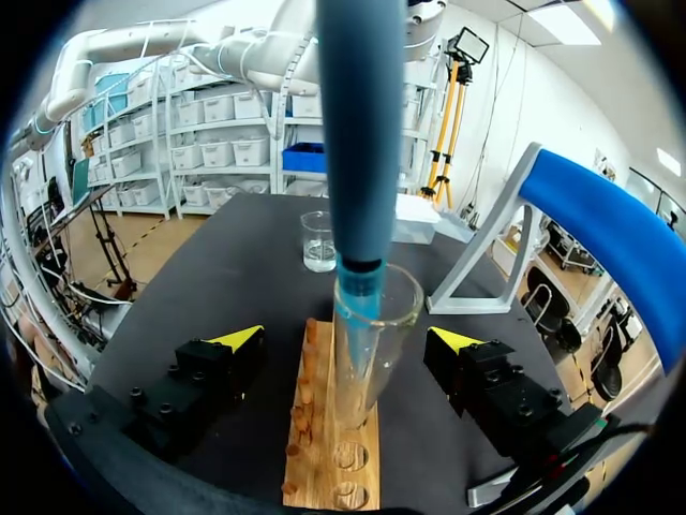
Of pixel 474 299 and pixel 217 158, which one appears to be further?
pixel 217 158

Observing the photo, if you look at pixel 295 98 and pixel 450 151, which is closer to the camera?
pixel 295 98

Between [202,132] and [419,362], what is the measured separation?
2.671m

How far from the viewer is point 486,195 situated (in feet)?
7.466

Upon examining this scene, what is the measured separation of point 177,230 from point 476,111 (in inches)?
128.17

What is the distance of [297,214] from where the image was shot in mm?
544

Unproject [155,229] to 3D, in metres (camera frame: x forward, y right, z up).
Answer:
(1.729, -2.007, 0.227)

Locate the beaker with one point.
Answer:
(318,238)

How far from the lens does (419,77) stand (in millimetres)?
1240

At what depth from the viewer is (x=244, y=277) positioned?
1.110ft

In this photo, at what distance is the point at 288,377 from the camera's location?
21.6 centimetres

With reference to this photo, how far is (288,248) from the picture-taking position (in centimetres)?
41.8

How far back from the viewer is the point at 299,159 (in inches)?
62.13

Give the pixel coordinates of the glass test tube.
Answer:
[370, 322]

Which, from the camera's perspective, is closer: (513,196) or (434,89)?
(513,196)

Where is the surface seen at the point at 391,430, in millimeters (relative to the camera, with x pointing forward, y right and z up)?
(171, 44, -181)

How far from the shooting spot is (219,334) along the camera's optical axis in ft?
0.798

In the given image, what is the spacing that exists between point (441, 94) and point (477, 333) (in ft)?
5.548

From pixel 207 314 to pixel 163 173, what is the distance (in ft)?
8.470
